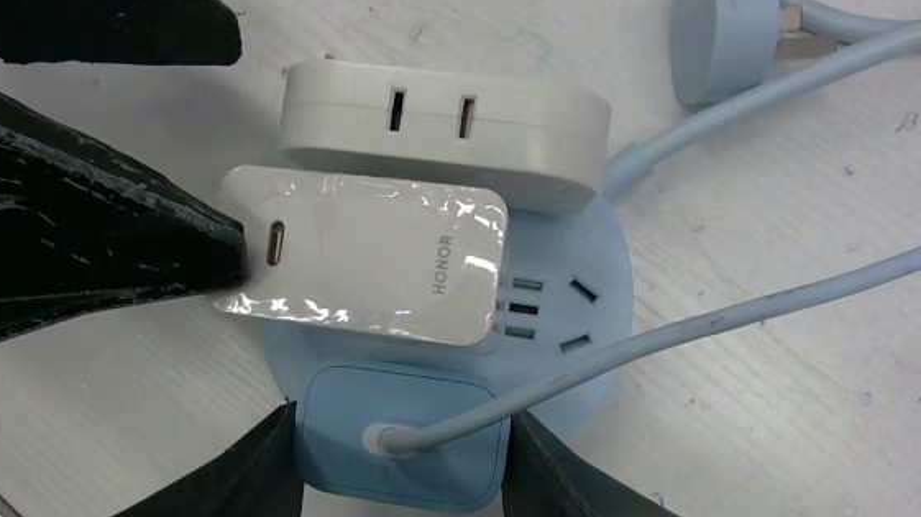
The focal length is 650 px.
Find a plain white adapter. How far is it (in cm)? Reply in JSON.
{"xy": [524, 138], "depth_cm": 11.1}
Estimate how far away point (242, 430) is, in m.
0.21
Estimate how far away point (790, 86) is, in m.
0.17
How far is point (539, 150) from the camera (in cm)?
11.1
